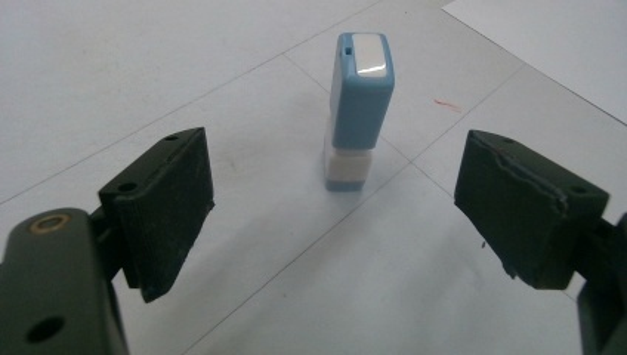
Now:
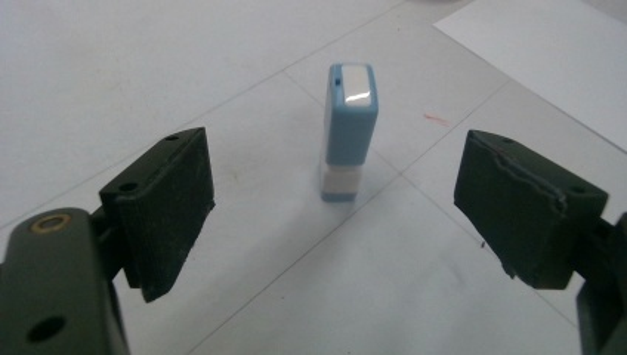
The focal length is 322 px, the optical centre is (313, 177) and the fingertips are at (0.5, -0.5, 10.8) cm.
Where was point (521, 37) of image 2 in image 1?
[534, 22]
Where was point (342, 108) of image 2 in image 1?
[354, 80]
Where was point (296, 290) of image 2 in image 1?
[299, 287]
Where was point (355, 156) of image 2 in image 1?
[365, 138]
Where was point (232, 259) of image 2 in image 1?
[230, 253]
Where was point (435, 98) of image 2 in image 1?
[446, 83]
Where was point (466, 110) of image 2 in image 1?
[479, 95]
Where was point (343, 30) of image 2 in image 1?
[348, 12]
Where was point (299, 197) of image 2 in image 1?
[301, 186]
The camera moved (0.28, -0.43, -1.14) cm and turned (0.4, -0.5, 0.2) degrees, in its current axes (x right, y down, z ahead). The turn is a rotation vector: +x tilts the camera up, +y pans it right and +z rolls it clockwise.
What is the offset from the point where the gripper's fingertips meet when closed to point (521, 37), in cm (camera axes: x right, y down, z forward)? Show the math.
Match in image 1: (534, 22)
Lens distortion: small
Corrected for the turn = (534, 22) rotated by (-0.4, 0.5, -0.2) degrees = (537, 23)
Shift in x = 537 − 521 = 16 px
Pixels from centre = 537 − 313 = 224 px
Depth = (focal length × move right − pixels from centre × move ahead) / shift = (322 × 0.28 − 224 × (-1.14)) / 16 = (90.16 − (-255.36)) / 16 = 345.52 / 16 = 21.6 cm
Right of the camera ≈ 14.1 cm
Down from the camera ≈ -9.5 cm
Offset = (right, down, depth) − fingertips = (14.1, -9.5, 21.6) − (0.5, -0.5, 10.8) = (13.6, -9.0, 10.8) cm
Would closing now pinch that exact spot? no
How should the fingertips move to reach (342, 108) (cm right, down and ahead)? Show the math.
Match in image 1: (354, 80)
Lens distortion: small
Corrected for the turn = (354, 80) rotated by (-0.4, 0.5, -0.2) degrees = (356, 82)
Shift in y = 82 − 108 = -26 px
Pixels from centre = 82 − 177 = -95 px
Depth = (focal length × move down − pixels from centre × move ahead) / shift = (322 × (-0.43) − (-95) × (-1.14)) / (-26) = (-138.46 − 108.3) / (-26) = -246.76 / (-26) = 9.5 cm
Right of the camera = (x − centre x) × depth / focal length = (342 − 313) × 9.5 / 322 = 0.9 cm
Down from the camera = (y − centre y) × depth / focal length = (108 − 177) × 9.5 / 322 = -2.0 cm
Offset = (right, down, depth) − fingertips = (0.9, -2.0, 9.5) − (0.5, -0.5, 10.8) = (0.4, -1.5, -1.3) cm
Would closing now pinch that exact spot? no
